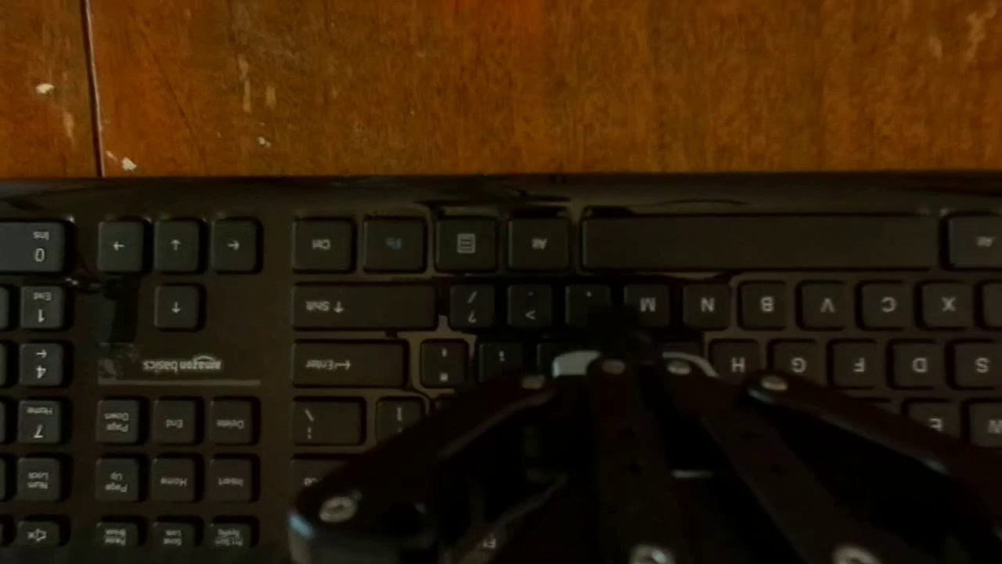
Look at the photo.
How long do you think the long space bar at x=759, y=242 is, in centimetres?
about 10.8 cm

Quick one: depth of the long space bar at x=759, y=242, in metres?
about 0.184 m

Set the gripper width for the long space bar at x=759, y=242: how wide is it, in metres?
about 0.017 m

